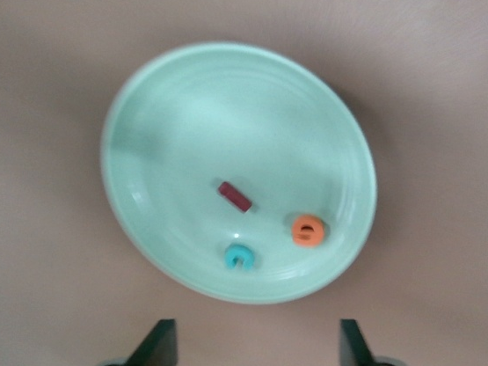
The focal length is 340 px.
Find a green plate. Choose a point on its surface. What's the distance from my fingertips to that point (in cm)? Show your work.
Where the fingertips would meet: at (258, 331), depth ~ 16.4 cm
Green plate: at (211, 114), depth ~ 24.7 cm
Ahead = object depth - fingertip depth = 24.7 - 16.4 = 8.3 cm
Right of the fingertips ~ -3.9 cm
Down from the fingertips ~ -12.6 cm
Straight-line distance = sqrt(ahead**2 + right**2 + down**2) = sqrt(8.3**2 + (-3.9)**2 + (-12.6)**2) = 15.6 cm
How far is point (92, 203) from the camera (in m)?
0.30
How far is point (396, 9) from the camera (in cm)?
20.5
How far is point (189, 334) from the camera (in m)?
0.36
